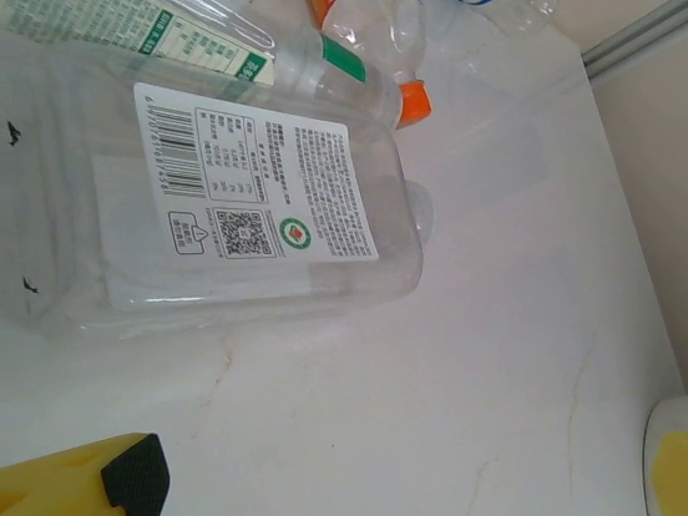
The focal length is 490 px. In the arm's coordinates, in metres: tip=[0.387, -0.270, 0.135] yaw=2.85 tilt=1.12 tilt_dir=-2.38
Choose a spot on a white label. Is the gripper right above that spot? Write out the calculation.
White label: pixel (256, 185)
Spot straight below the gripper: (170, 481)
Error right in the picture ≈ -0.009 m (as if seen from straight overhead; perspective puts the point's pixel right of the landing spot)
Error up in the picture ≈ 0.092 m
Picture right, in the arm's axes = (cos(yaw), sin(yaw)) = (cos(2.85), sin(2.85)) = (-0.958, 0.287)
Picture up, in the arm's axes = (-sin(yaw), cos(yaw)) = (-0.287, -0.958)
Move = error right × picture right + error up × picture up = -0.009 × (-0.958, 0.287) + 0.092 × (-0.287, -0.958) = (-0.018, -0.091) m
Target = tip + move = (0.387, -0.270) + (-0.018, -0.091) = (0.369, -0.361) m
Length of the move = √((-0.018)² + (-0.091)²) = 0.093 m
Lined up (within 0.02 m)? 0.093 ≥ 0.02, so no
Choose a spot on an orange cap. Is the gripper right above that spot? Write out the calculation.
Orange cap: pixel (416, 107)
Spot straight below the gripper: (170, 481)
Error right in the picture ≈ 0.084 m
Error up in the picture ≈ 0.197 m
Picture right, in the arm's axes = (cos(yaw), sin(yaw)) = (cos(2.85), sin(2.85)) = (-0.958, 0.287)
Picture up, in the arm's axes = (-sin(yaw), cos(yaw)) = (-0.287, -0.958)
Move = error right × picture right + error up × picture up = 0.084 × (-0.958, 0.287) + 0.197 × (-0.287, -0.958) = (-0.137, -0.165) m
Target = tip + move = (0.387, -0.270) + (-0.137, -0.165) = (0.250, -0.435) m
Length of the move = √((-0.137)² + (-0.165)²) = 0.214 m
Lined up (within 0.02 m)? 0.214 ≥ 0.02, so no
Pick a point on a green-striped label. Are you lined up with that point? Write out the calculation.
Green-striped label: pixel (339, 56)
Spot straight below the gripper: (170, 481)
Error right in the picture ≈ 0.022 m
Error up in the picture ≈ 0.179 m
Picture right, in the arm's axes = (cos(yaw), sin(yaw)) = (cos(2.85), sin(2.85)) = (-0.958, 0.287)
Picture up, in the arm's axes = (-sin(yaw), cos(yaw)) = (-0.287, -0.958)
Move = error right × picture right + error up × picture up = 0.022 × (-0.958, 0.287) + 0.179 × (-0.287, -0.958) = (-0.072, -0.165) m
Target = tip + move = (0.387, -0.270) + (-0.072, -0.165) = (0.315, -0.435) m
Length of the move = √((-0.072)² + (-0.165)²) = 0.180 m
Lined up (within 0.02 m)? 0.180 ≥ 0.02, so no
